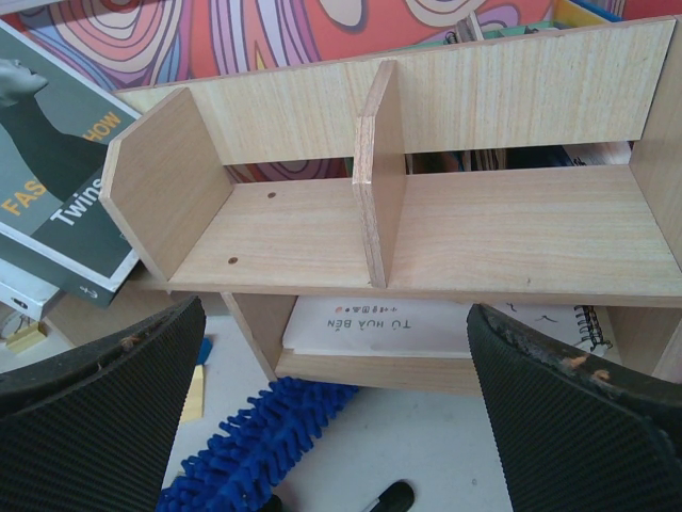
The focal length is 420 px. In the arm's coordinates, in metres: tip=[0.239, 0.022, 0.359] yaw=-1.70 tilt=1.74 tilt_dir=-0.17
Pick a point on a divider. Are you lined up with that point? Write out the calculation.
Divider: pixel (379, 178)
Spot straight below the gripper: (377, 449)
Error right in the image ≈ 0.021 m
Error up in the image ≈ 0.135 m
Image right, in the arm's axes = (cos(yaw), sin(yaw)) = (cos(-1.70), sin(-1.70)) = (-0.129, -0.992)
Image up, in the arm's axes = (-sin(yaw), cos(yaw)) = (0.992, -0.129)
Move = error right × image right + error up × image up = 0.021 × (-0.129, -0.992) + 0.135 × (0.992, -0.129) = (0.131, -0.038) m
New position = tip + move = (0.239, 0.022) + (0.131, -0.038) = (0.370, -0.016) m
Length of the move = √(0.131² + (-0.038)²) = 0.136 m
Lined up (within 0.02 m)? 0.136 ≥ 0.02, so no
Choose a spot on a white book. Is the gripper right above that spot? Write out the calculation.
White book: pixel (327, 325)
Spot straight below the gripper: (377, 449)
Error right in the image ≈ -0.055 m
Error up in the image ≈ 0.182 m
Image right, in the arm's axes = (cos(yaw), sin(yaw)) = (cos(-1.70), sin(-1.70)) = (-0.129, -0.992)
Image up, in the arm's axes = (-sin(yaw), cos(yaw)) = (0.992, -0.129)
Move = error right × image right + error up × image up = -0.055 × (-0.129, -0.992) + 0.182 × (0.992, -0.129) = (0.188, 0.031) m
New position = tip + move = (0.239, 0.022) + (0.188, 0.031) = (0.427, 0.053) m
Length of the move = √(0.188² + 0.031²) = 0.191 m
Lined up (within 0.02 m)? 0.191 ≥ 0.02, so no
